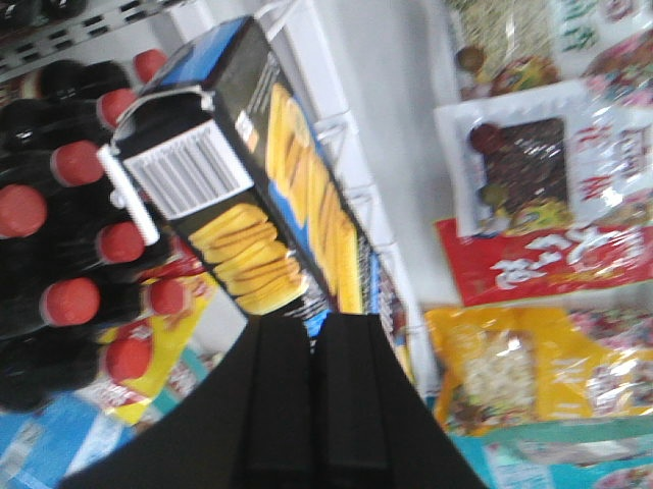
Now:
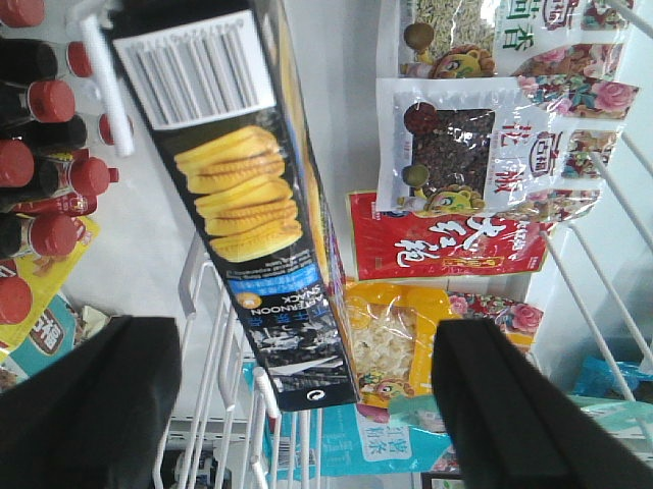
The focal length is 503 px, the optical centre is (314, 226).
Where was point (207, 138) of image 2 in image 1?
[209, 218]
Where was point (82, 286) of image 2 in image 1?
[211, 337]
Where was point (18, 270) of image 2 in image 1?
[152, 329]
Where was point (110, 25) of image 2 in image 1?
[118, 151]
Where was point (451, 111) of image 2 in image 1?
[516, 126]
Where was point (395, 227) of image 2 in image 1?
[489, 249]
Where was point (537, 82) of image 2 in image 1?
[606, 79]
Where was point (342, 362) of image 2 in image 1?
hidden
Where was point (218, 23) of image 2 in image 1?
[192, 134]
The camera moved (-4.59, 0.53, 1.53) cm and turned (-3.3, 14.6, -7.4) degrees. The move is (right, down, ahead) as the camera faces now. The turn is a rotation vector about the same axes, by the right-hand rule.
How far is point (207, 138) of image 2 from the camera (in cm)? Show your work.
In image 1: (209, 218)
Lens distortion: small
Without the rotation = (209, 218) rotated by (3.3, -14.6, 7.4) degrees = (68, 163)
Disparity in x = 68 - 207 = -139 px
Pixels from centre = 68 - 314 = -246 px
Depth = (focal length × move right - pixels from centre × move ahead) / disparity = (503 × (-4.59) - (-246) × 1.53) / (-139) = (-2308.77 - (-376.38)) / (-139) = -1932.39 / (-139) = 13.9 cm
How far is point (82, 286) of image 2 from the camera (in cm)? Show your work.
In image 1: (211, 337)
Lens distortion: small
Without the rotation = (211, 337) rotated by (3.3, -14.6, 7.4) degrees = (56, 292)
Disparity in x = 56 - 82 = -26 px
Pixels from centre = 56 - 314 = -258 px
Depth = (focal length × move right - pixels from centre × move ahead) / disparity = (503 × (-4.59) - (-258) × 1.53) / (-26) = (-2308.77 - (-394.74)) / (-26) = -1914.03 / (-26) = 73.6 cm
